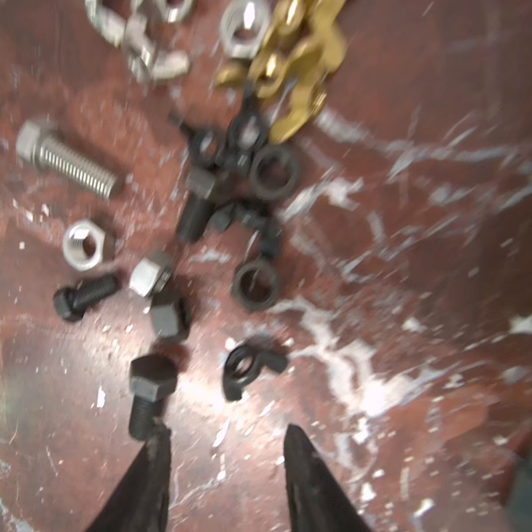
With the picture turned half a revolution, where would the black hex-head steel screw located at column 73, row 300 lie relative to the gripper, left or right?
right
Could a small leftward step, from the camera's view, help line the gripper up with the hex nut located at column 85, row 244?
yes
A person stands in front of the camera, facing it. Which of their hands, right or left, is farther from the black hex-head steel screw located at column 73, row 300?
left
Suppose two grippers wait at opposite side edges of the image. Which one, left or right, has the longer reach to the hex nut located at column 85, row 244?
right
